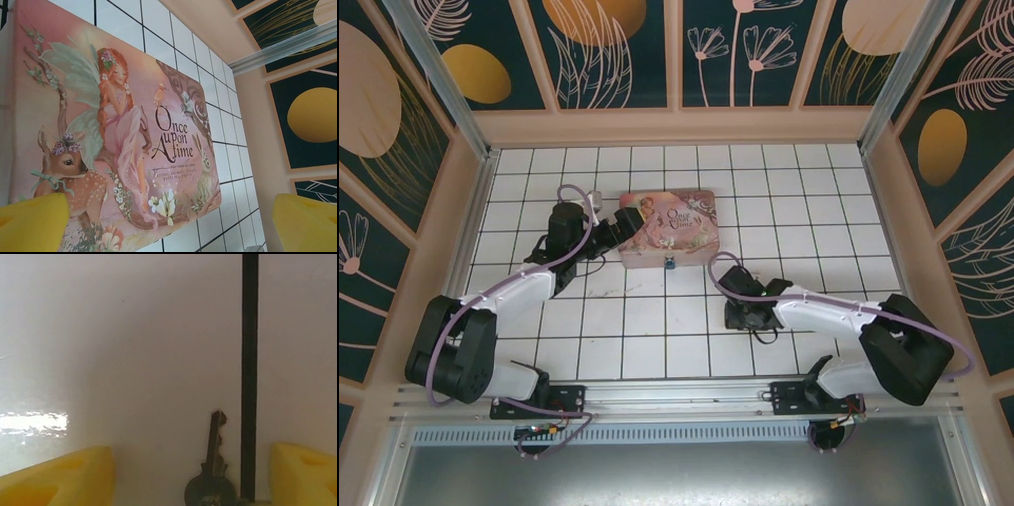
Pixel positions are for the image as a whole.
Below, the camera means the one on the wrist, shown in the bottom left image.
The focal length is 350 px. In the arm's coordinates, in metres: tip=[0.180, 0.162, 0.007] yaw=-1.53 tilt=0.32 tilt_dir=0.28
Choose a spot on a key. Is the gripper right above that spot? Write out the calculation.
Key: pixel (211, 471)
Where the gripper would land: (190, 460)
Offset right in the picture ≈ 0.006 m
Offset up in the picture ≈ -0.003 m
Picture right, in the arm's axes = (cos(yaw), sin(yaw)) = (cos(-1.53), sin(-1.53)) = (0.041, -0.999)
Picture up, in the arm's axes = (-sin(yaw), cos(yaw)) = (0.999, 0.041)
Move = offset right · picture right + offset up · picture up = 0.006 · (0.041, -0.999) + (-0.003) · (0.999, 0.041) = (-0.003, -0.006) m
Target = tip + move = (0.180, 0.162) + (-0.003, -0.006) = (0.177, 0.156) m
Length of the move = √((-0.003)² + (-0.006)²) = 0.007 m
Lined up (within 0.02 m)? 0.007 < 0.02, so yes
